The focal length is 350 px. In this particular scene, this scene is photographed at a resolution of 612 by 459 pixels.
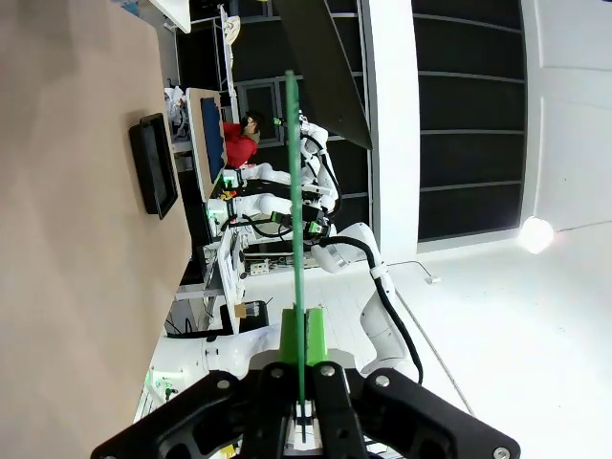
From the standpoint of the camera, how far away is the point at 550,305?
3.721 m

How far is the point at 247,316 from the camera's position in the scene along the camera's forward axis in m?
2.215

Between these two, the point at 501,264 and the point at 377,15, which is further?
the point at 501,264

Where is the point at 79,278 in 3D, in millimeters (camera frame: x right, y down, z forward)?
(-261, 51, 340)

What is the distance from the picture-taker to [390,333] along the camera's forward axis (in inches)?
36.50

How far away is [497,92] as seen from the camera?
15.075 feet

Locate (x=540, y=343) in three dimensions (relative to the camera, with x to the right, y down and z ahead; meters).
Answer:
(2.696, 1.250, 3.195)

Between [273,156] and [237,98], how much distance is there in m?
0.942

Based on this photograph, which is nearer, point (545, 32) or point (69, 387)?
point (69, 387)

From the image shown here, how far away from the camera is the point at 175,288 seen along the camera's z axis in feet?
2.308

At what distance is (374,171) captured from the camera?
495.0cm

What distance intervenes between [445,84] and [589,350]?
4.089 metres

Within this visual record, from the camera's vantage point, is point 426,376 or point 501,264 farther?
point 501,264

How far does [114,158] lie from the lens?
46.7 cm

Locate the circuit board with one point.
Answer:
(295,191)

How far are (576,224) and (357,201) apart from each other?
3539 millimetres

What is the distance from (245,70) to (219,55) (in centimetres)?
44.8

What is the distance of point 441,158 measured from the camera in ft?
16.494
